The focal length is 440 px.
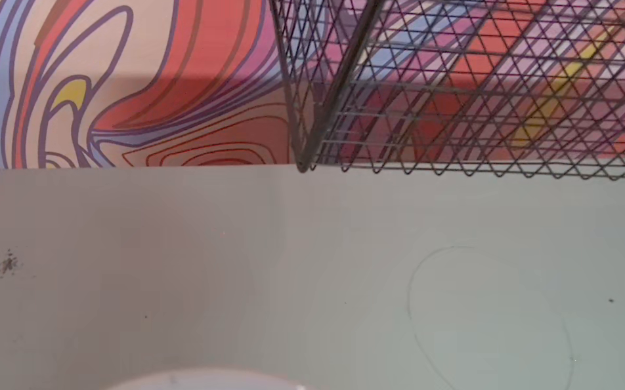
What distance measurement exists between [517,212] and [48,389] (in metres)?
0.197

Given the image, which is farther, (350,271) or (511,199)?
(511,199)

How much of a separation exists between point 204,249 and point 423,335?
0.084 m

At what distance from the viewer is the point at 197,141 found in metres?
0.418

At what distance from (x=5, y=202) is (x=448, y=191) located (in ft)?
0.605

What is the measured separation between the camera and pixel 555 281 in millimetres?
201

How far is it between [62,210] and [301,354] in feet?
0.331

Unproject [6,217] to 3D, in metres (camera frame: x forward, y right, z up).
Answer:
(0.142, -0.113, -0.008)

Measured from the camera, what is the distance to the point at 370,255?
7.18 inches

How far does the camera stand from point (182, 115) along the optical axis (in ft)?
1.278

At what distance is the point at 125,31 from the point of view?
0.315 m

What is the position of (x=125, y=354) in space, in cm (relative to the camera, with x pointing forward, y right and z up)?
(13.1, -6.0, -4.9)

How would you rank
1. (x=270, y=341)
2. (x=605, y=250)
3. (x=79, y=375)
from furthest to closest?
(x=605, y=250)
(x=270, y=341)
(x=79, y=375)

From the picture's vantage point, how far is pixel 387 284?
6.99 inches

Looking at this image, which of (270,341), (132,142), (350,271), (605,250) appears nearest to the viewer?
(270,341)

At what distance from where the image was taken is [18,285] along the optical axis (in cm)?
13.1

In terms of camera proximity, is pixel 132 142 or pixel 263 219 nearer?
pixel 263 219

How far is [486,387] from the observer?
0.546 feet

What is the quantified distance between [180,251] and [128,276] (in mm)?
21

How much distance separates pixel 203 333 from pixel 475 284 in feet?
0.354

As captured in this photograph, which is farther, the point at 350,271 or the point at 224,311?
the point at 350,271

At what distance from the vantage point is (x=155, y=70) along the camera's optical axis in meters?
0.347

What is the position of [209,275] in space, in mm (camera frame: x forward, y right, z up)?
(156, -38, -28)
